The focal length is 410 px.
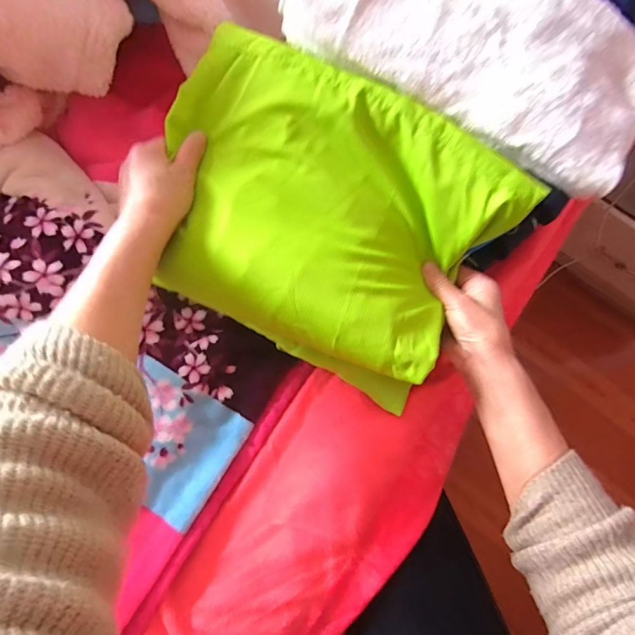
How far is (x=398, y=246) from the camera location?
0.388 m

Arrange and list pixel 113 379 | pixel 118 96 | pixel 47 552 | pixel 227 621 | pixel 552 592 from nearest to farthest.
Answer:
pixel 47 552
pixel 113 379
pixel 552 592
pixel 227 621
pixel 118 96

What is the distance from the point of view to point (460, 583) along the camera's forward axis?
0.422 metres

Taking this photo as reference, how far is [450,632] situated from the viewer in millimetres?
398

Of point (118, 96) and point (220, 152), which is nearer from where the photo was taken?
point (220, 152)

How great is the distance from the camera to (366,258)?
364mm

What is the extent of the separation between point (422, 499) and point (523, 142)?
35.4cm

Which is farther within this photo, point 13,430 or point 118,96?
point 118,96

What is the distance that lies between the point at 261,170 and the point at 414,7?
0.642 feet

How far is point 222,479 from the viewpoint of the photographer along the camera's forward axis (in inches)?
16.55

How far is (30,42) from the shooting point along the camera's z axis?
1.265ft

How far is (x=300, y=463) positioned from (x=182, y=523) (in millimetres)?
126

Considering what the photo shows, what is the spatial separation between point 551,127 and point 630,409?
1002 millimetres

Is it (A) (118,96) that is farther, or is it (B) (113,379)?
(A) (118,96)

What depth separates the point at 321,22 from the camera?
0.369 metres

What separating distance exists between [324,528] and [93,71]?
1.675ft

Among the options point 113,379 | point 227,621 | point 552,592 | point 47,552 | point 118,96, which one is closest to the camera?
point 47,552

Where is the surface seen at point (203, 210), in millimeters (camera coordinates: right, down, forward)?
(-102, -96, 367)

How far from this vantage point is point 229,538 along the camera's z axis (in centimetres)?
41.3

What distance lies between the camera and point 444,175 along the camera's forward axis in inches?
14.48

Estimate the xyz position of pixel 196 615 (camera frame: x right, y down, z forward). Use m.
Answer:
(-0.117, 0.286, 0.395)

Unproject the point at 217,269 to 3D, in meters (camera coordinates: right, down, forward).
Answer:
(-0.085, -0.041, 0.345)

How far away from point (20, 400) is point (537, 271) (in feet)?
1.877
